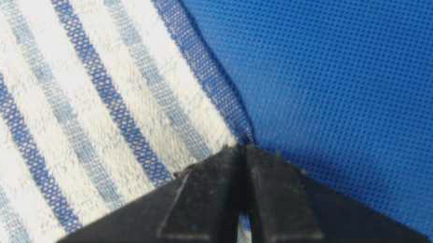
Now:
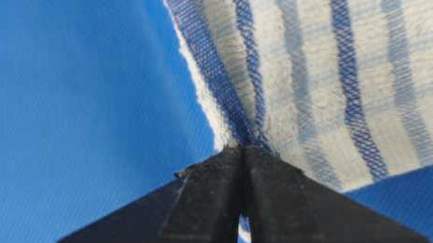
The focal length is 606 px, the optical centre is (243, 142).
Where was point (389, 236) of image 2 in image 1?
on the gripper
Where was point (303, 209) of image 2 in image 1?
on the gripper
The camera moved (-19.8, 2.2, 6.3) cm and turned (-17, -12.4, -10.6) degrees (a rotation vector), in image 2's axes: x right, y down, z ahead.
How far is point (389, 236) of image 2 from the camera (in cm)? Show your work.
In image 1: it moves with the camera, so can't triangulate
Depth by eye ≈ 8.8 cm
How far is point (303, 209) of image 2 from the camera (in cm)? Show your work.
In image 1: it moves with the camera, so can't triangulate
Depth by eye ≈ 10.3 cm
